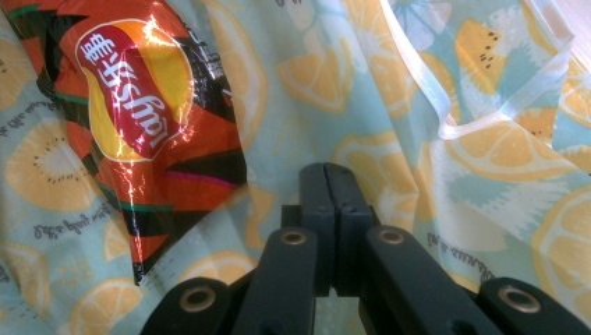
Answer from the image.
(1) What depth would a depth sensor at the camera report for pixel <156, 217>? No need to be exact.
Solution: 4in
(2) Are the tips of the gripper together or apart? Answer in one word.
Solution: Together
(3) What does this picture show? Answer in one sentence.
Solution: It shows a black gripper over a fruit-patterned sheet, with a colourful Lay's packet lying nearby.
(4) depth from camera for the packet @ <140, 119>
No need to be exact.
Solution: 4in
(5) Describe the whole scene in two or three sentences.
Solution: A shiny orange, red and black packet with a Lay's logo lies at the upper left on a pale blue-green sheet printed with citrus slices and other fruit. A black gripper reaches in from the bottom of the view. A white strip runs across the sheet at the upper right.
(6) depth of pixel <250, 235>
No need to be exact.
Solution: 5in
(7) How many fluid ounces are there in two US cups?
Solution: There are 16 US fluid ounces in two US cups.
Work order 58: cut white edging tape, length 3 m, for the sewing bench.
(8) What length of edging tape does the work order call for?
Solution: 3 m
